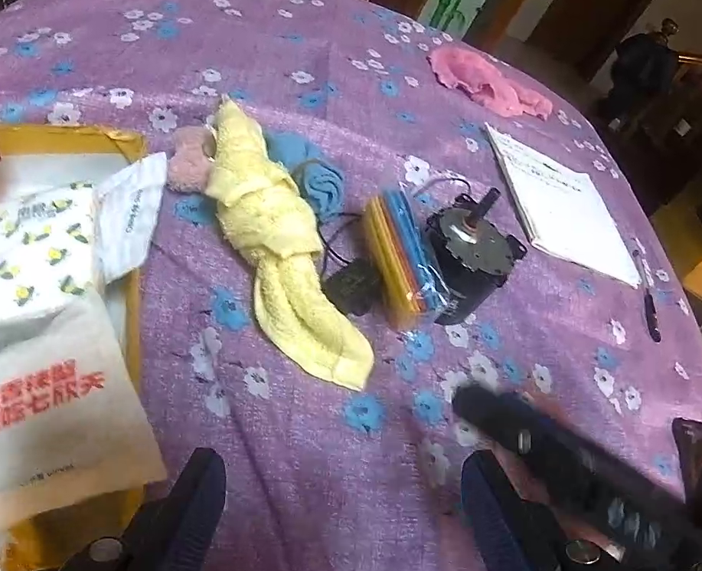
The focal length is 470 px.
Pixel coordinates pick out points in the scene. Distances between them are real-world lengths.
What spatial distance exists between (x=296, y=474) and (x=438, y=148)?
0.341 m

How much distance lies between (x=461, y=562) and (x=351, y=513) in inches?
2.61

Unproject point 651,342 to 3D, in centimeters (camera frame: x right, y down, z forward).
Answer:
(30.5, 5.0, 40.5)

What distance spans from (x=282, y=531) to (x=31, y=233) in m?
0.173

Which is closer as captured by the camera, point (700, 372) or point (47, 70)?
point (47, 70)

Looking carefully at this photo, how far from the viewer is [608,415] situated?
1.020 ft

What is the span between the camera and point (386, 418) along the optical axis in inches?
9.60

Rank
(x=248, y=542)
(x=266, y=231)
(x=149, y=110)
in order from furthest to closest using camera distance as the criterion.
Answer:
1. (x=149, y=110)
2. (x=266, y=231)
3. (x=248, y=542)

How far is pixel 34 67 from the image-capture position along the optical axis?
0.306 m

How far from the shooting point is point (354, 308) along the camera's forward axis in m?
0.277

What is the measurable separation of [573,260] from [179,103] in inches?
14.64

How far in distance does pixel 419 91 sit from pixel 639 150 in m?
2.936

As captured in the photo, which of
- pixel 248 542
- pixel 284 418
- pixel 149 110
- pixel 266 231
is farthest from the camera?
pixel 149 110

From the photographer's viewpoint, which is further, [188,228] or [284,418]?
[188,228]

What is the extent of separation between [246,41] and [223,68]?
7.4cm

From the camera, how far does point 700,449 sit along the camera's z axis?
330 mm

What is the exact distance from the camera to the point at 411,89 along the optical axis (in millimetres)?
506

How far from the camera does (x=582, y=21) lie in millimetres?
3683

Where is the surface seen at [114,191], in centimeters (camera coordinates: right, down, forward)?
(-12.2, -5.1, 21.9)

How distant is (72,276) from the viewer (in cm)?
16.3

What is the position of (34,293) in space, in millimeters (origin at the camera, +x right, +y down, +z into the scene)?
(-124, 0, 155)

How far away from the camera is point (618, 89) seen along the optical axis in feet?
9.291
